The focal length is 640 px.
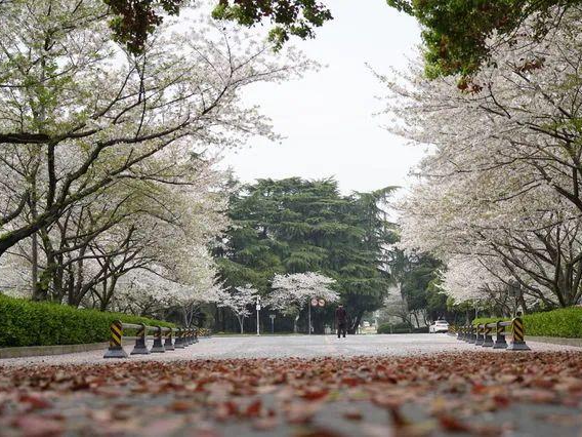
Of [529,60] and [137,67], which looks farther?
[137,67]

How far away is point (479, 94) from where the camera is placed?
604 inches

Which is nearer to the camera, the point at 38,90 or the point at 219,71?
the point at 38,90

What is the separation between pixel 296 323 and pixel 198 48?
57.1 metres

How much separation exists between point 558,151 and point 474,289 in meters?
27.8

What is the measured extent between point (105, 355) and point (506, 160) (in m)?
11.6

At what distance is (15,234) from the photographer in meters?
16.7

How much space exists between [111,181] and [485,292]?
109 feet

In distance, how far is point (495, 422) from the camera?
326 centimetres

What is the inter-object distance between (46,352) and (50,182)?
4.80 meters

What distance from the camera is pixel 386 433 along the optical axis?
2755 millimetres

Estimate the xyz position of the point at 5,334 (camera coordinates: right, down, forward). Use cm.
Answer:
(-701, 286, 1572)

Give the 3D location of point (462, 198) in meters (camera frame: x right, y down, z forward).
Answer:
(5.38, -0.63, 20.11)

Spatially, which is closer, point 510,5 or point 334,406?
point 334,406

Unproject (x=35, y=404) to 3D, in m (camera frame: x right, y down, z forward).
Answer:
(-1.59, 1.16, 3.98)

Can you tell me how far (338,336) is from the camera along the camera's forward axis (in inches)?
1403

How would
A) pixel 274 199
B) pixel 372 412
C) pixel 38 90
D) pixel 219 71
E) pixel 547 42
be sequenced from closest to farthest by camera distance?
pixel 372 412, pixel 38 90, pixel 547 42, pixel 219 71, pixel 274 199

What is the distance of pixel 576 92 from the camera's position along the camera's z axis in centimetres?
1542

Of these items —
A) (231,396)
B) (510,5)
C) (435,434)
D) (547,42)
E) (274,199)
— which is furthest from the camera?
(274,199)

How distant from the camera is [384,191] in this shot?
231 feet

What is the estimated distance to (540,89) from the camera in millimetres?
14592

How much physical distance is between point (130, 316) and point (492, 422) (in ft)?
100

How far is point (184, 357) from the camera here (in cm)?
1581
